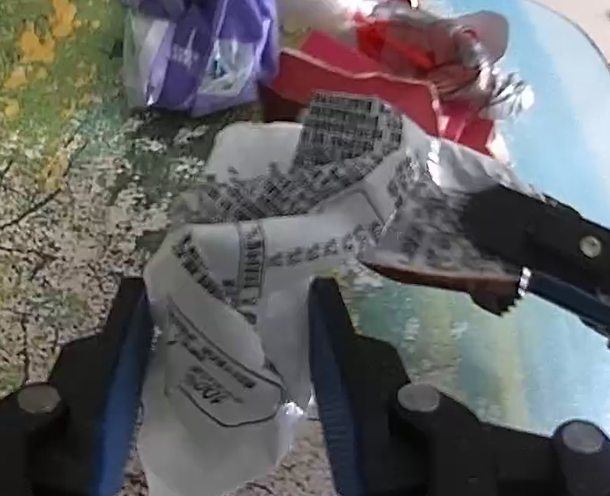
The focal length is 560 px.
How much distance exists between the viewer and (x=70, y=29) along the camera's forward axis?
0.19 metres

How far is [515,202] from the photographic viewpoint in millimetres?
149

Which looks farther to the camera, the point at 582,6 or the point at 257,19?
the point at 582,6

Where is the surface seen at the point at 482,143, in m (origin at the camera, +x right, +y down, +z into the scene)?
(0.071, -0.039, 0.212)

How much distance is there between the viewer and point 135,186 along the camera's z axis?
0.562 ft

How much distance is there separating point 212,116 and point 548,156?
0.18 meters

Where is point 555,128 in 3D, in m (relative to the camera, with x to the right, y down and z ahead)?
(0.147, -0.063, 0.298)

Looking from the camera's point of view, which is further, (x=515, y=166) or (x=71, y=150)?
(x=515, y=166)

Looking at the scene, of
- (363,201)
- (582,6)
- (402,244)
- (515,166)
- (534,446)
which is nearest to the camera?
(534,446)

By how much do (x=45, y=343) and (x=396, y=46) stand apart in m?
0.16

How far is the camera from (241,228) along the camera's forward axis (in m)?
0.11

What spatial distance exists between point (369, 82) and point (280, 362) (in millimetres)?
112

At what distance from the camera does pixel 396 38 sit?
8.02 inches

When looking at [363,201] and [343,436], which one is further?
[363,201]

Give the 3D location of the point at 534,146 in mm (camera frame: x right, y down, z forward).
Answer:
(123, -49, 277)

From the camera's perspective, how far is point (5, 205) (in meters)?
0.15

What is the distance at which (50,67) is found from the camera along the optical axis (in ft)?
0.59

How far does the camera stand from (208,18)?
16.9 centimetres

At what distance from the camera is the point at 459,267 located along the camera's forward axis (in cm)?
15.4

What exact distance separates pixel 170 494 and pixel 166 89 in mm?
123

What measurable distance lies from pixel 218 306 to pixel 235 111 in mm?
113

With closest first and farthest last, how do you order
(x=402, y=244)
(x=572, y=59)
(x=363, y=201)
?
1. (x=363, y=201)
2. (x=402, y=244)
3. (x=572, y=59)

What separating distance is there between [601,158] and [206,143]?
0.800 feet
